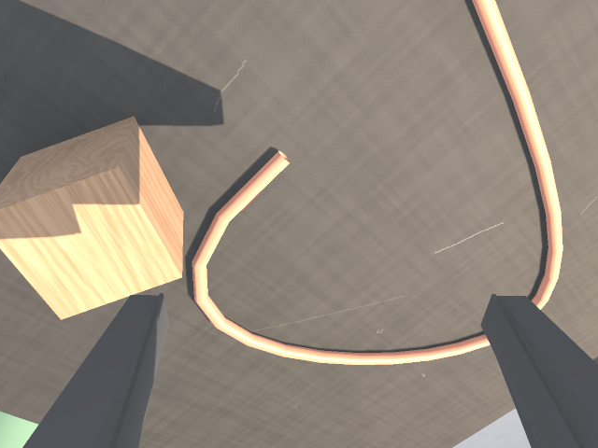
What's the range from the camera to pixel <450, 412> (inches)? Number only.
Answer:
10.3
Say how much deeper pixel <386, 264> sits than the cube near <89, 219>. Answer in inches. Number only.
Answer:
3.1
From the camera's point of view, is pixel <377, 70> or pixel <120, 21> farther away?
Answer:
pixel <377, 70>
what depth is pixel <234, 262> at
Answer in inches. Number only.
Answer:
6.8
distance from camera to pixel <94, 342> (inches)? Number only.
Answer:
7.1
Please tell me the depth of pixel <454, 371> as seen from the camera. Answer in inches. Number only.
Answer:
9.5
